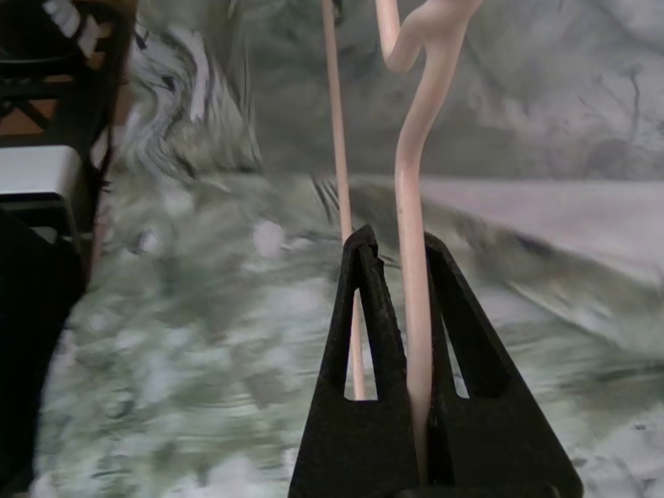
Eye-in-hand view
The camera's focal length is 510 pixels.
depth at the surface at (317, 484) (cm): 7
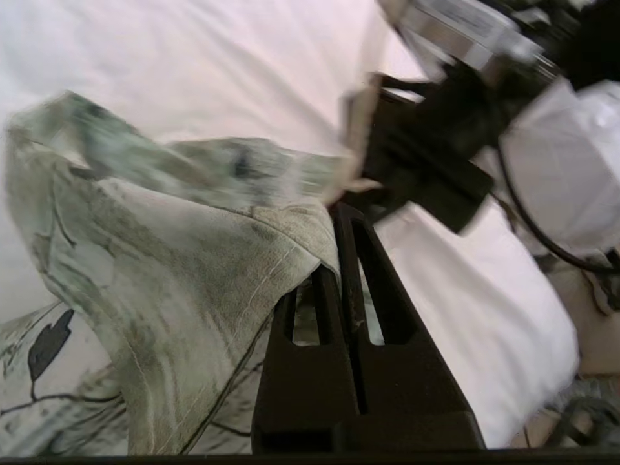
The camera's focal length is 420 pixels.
depth at the surface at (497, 270) (cm): 52
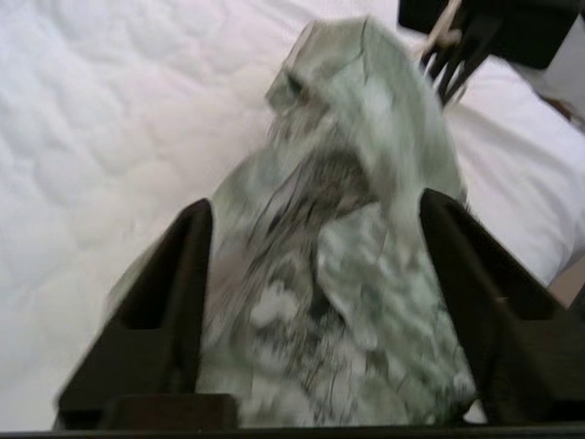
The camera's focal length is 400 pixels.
depth at the surface at (64, 100) (cm): 46
